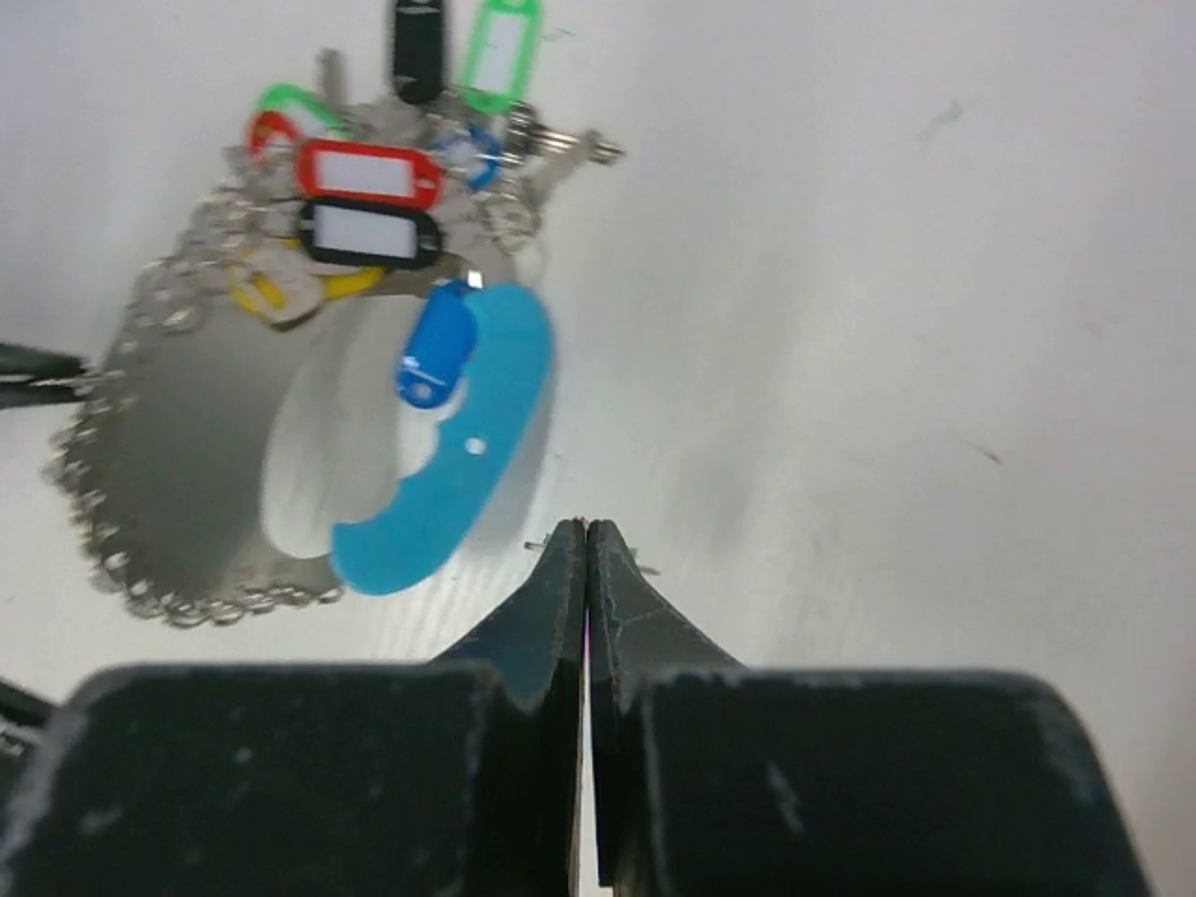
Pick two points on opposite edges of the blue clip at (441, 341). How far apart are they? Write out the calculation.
Actual size ≈ 4.6 cm
Opposite edges: (412, 404), (468, 286)
Apparent size = √((468 − 412)² + (404 − 286)²) = 131 px
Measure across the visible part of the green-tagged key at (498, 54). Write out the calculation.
Actual size ≈ 2.4 cm
Opposite edges: (470, 49), (533, 61)
Apparent size = √((533 − 470)² + (61 − 49)²) = 64 px
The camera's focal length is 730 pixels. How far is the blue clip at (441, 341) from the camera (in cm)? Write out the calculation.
Distance from the camera = focal length × actual size / apparent size = 730 × 4.6 / 131 = 25.6 cm
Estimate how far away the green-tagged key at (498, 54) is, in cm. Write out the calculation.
Distance from the camera = focal length × actual size / apparent size = 730 × 2.4 / 64 = 27.4 cm
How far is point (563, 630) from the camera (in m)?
0.089
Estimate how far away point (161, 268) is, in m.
0.221
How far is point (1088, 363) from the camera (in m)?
0.230
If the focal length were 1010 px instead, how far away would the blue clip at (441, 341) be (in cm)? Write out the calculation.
Distance from the camera = focal length × actual size / apparent size = 1010 × 4.6 / 131 = 35.5 cm
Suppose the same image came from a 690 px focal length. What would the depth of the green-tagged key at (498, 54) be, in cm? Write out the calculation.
Distance from the camera = focal length × actual size / apparent size = 690 × 2.4 / 64 = 25.9 cm
